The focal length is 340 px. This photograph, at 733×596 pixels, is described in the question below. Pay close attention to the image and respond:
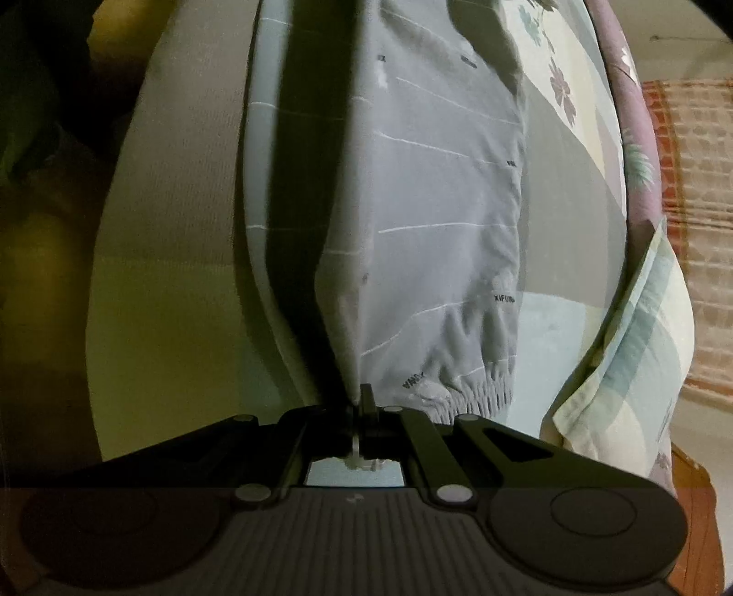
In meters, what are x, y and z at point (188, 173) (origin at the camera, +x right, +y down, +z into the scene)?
(-0.065, -0.055, 0.109)

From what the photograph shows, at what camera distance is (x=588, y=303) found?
0.422m

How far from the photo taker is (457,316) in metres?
0.182

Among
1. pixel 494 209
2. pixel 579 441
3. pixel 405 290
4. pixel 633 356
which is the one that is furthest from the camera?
pixel 633 356

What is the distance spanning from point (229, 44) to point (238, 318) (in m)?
0.123

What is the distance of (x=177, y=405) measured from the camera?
0.120 meters

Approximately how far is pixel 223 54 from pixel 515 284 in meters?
0.213

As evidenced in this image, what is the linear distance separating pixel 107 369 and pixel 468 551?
5.00 inches

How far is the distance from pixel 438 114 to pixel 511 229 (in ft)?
0.296

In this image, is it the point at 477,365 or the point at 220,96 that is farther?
the point at 477,365

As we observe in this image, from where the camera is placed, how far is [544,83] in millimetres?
292

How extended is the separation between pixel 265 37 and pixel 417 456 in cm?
17.3

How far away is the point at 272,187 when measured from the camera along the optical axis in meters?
0.123

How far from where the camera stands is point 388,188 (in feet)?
0.497

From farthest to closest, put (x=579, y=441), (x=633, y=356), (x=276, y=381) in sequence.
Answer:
(x=633, y=356), (x=579, y=441), (x=276, y=381)

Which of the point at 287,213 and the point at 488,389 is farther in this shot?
the point at 488,389

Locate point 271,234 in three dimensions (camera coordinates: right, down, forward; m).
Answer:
(-0.033, -0.032, 0.123)

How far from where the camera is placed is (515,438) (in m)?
0.078

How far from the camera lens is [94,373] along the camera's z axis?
98 mm

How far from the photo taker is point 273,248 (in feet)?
0.407

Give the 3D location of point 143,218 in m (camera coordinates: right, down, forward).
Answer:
(-0.079, -0.036, 0.102)

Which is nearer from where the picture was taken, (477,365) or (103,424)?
(103,424)

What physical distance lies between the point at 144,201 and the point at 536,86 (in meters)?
0.391
